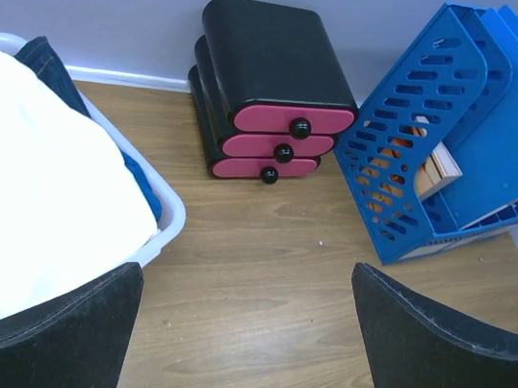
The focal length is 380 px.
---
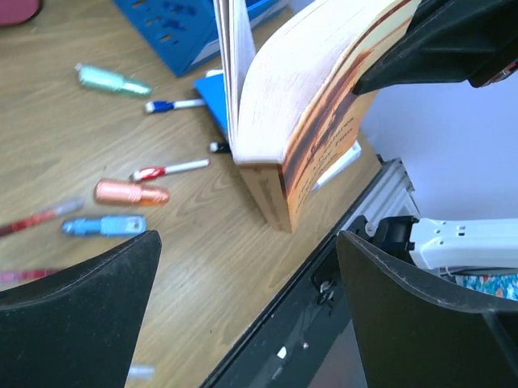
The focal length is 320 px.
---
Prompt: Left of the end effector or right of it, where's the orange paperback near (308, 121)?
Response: Right

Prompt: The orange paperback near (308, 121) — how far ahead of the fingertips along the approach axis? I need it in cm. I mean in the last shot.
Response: 2.4 cm

